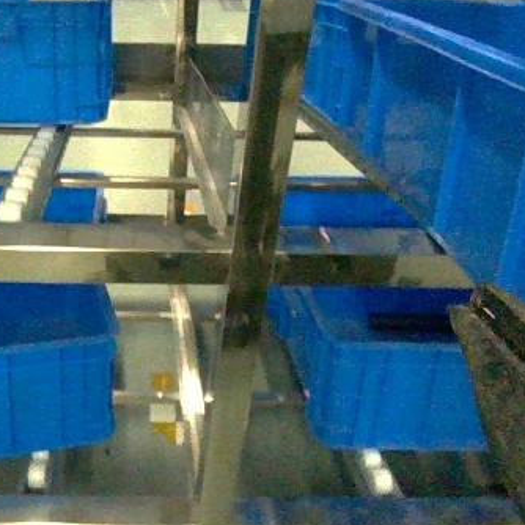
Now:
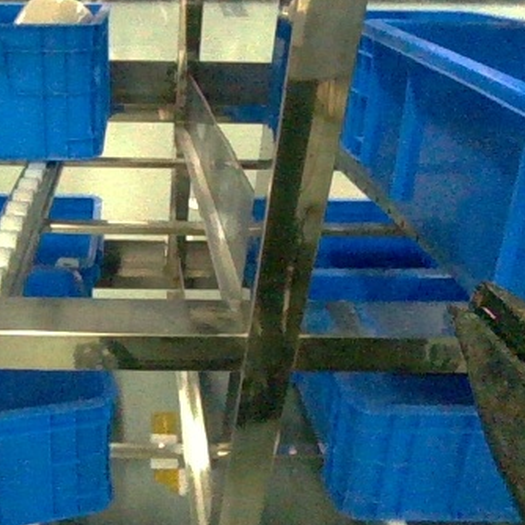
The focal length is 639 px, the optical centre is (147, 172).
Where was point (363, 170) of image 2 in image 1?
[342, 134]
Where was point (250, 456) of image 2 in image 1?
[235, 368]
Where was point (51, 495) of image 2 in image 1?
[60, 423]
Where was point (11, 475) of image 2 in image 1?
[25, 404]
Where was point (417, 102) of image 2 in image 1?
[383, 67]
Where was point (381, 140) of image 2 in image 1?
[355, 103]
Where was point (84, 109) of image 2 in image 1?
[90, 78]
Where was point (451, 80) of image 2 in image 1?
[409, 42]
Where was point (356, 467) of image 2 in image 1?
[334, 400]
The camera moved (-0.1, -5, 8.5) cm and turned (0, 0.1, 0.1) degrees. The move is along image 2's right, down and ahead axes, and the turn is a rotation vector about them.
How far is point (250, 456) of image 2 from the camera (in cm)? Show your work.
Match in image 1: (235, 368)
Lens distortion: small
With the camera's turn undone = (235, 368) rotated by (0, -0.1, -0.1) degrees = (234, 368)
Parallax in y = 368 − 456 = -88 px
Pixels from centre = 368 − 172 = 196 px
Depth = (focal length × move down − pixels from centre × move ahead) / parallax = (639 × (-5) − 196 × 8.5) / (-88) = (-3195 − 1666) / (-88) = -4861 / (-88) = 55.2 cm
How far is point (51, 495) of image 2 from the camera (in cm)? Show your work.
Match in image 1: (60, 423)
Lens distortion: small
With the camera's turn undone = (60, 423) rotated by (0, -0.1, -0.1) degrees = (59, 423)
Parallax in y = 423 − 495 = -72 px
Pixels from centre = 423 − 172 = 251 px
Depth = (focal length × move down − pixels from centre × move ahead) / parallax = (639 × (-5) − 251 × 8.5) / (-72) = (-3195 − 2133.5) / (-72) = -5328.5 / (-72) = 74.0 cm
